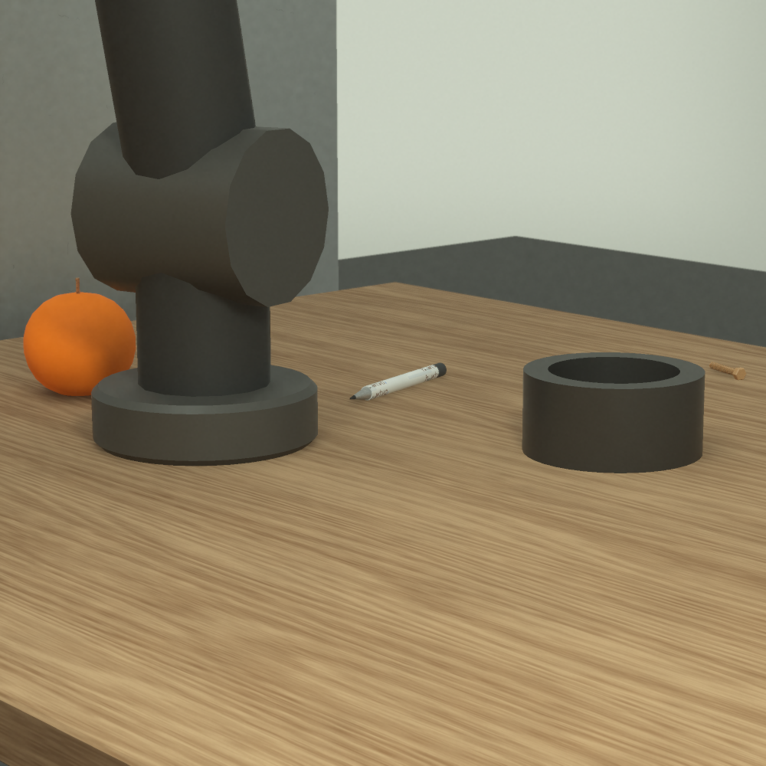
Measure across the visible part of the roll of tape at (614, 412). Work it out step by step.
Actual size ≈ 10.2 cm
Endpoints: (522, 412), (703, 412)
Size in the image = 703 - 522 = 181 px
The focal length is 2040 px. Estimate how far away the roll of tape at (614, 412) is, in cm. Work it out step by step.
Distance = focal length * actual size / size in the image = 2040 * 10.2 / 181 = 115.0 cm
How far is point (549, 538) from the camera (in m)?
1.01
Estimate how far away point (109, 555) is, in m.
0.98
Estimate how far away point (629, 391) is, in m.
1.12
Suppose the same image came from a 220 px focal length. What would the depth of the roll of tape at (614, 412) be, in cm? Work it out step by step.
Distance = focal length * actual size / size in the image = 220 * 10.2 / 181 = 12.4 cm
